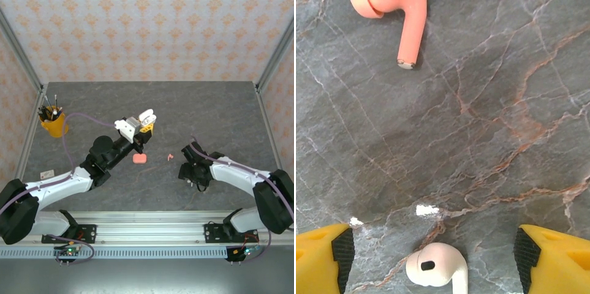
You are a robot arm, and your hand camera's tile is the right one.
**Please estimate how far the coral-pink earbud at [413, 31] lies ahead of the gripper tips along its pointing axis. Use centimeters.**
1.3 cm

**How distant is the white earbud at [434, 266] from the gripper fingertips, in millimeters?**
11 mm

